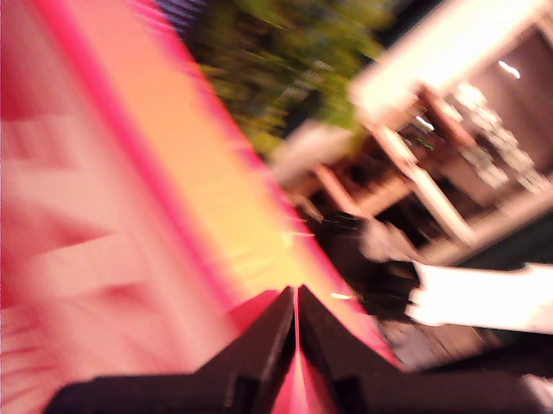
In camera coordinates, the point at [288, 290] has a depth of 12.5 cm.
In this photo, of the point at [495, 75] and the point at [451, 379], the more distant one is the point at [495, 75].
Of the pair the point at [493, 140] and the point at [521, 346], the one farther out is the point at [493, 140].
Of the point at [511, 154] and the point at [437, 305], the one in front from the camera's view is the point at [437, 305].
The vector from the point at [437, 305] to the point at [495, 75] has a length of 267.9 cm.
